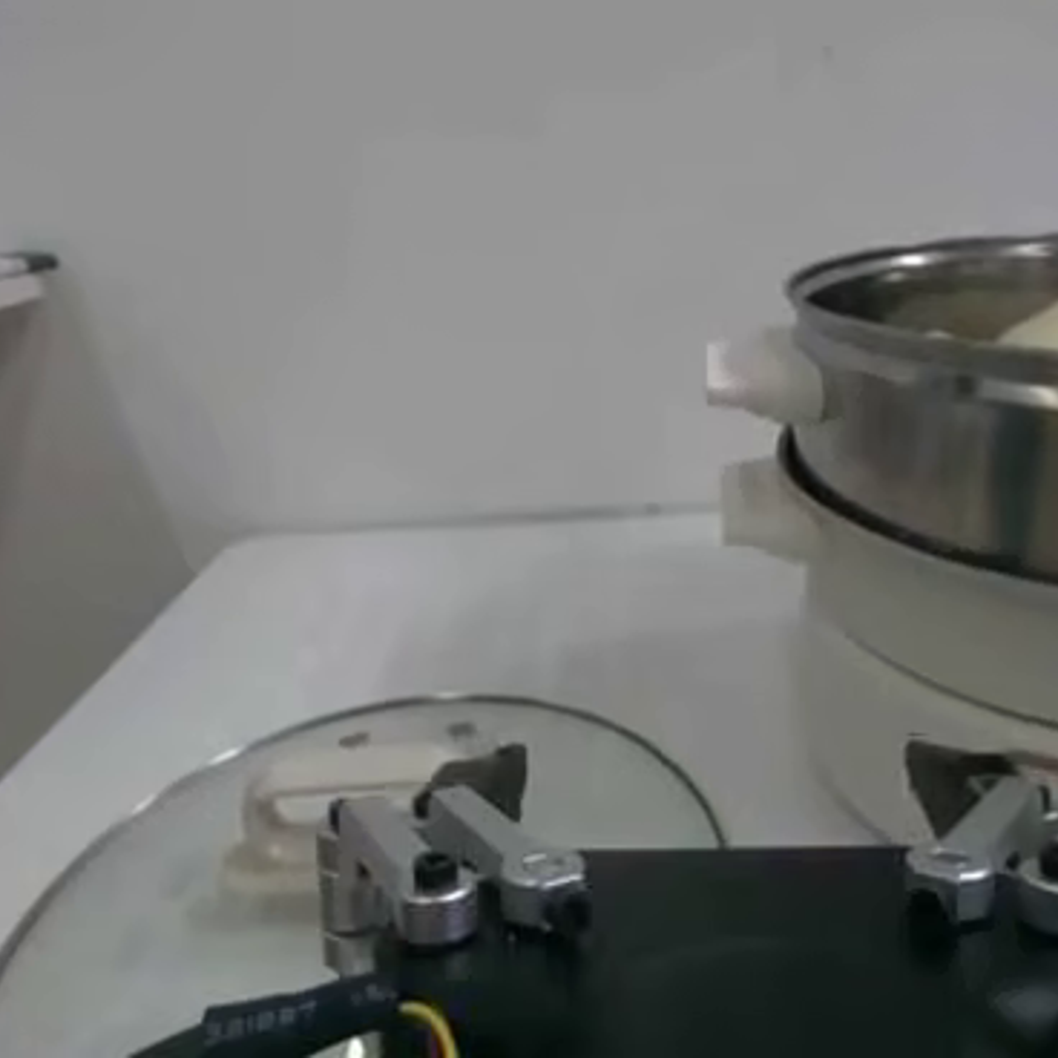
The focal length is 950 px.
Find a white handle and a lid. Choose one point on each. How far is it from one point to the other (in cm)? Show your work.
White handle: at (760, 372), depth ≈ 36.6 cm
Lid: at (165, 930), depth ≈ 37.3 cm
Offset across the image ≈ 32.3 cm
Depth offset = 37.3 − 36.6 = 0.7 cm
Total distance = √(offset across the image² + depth offset²) = √(32.3² + 0.7²) = 32.3 cm
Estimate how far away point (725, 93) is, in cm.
62.2
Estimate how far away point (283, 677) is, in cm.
54.8
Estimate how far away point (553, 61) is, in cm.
61.3
